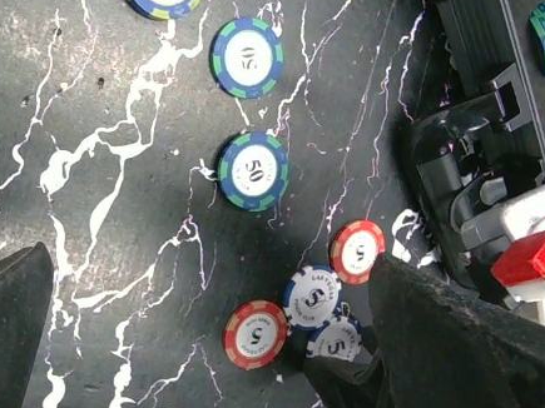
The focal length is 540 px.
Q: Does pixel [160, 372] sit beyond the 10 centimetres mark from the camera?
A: yes
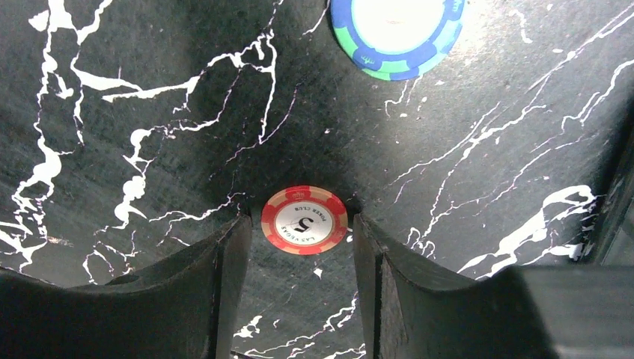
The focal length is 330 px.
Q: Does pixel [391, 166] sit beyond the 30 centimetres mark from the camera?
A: no
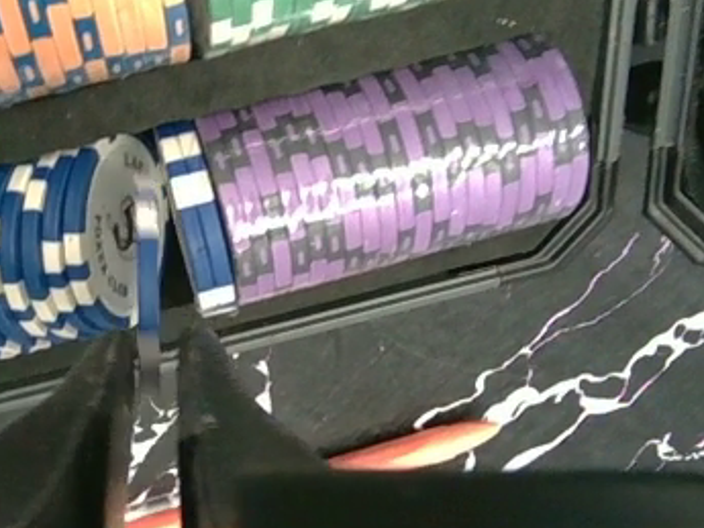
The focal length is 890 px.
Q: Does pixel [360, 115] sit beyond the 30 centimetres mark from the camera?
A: no
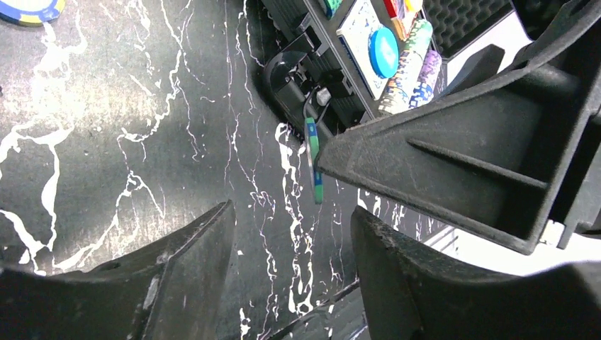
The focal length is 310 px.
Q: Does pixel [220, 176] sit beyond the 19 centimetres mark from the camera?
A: yes
